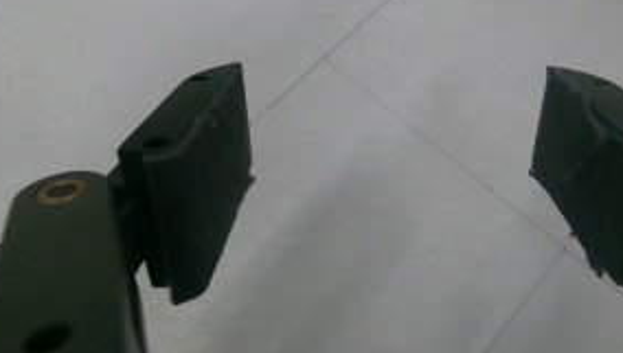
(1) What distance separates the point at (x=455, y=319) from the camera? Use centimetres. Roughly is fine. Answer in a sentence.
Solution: Relative to the camera, the point at (x=455, y=319) sits at a depth of 12 cm.
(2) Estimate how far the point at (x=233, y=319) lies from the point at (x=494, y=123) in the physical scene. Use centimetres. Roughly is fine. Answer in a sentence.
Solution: The Euclidean distance from the point at (x=494, y=123) to the point at (x=233, y=319) measures 9 cm.
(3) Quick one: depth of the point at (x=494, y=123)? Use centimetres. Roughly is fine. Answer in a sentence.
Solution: The estimated depth of the point at (x=494, y=123) from the camera is 14 cm.
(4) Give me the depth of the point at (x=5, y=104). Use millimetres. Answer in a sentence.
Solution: Along the camera's viewing axis, the point at (x=5, y=104) is 164 mm out.
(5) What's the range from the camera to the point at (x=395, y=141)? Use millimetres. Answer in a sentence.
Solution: From the lens, the point at (x=395, y=141) is about 141 mm away.
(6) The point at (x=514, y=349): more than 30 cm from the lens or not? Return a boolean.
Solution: False
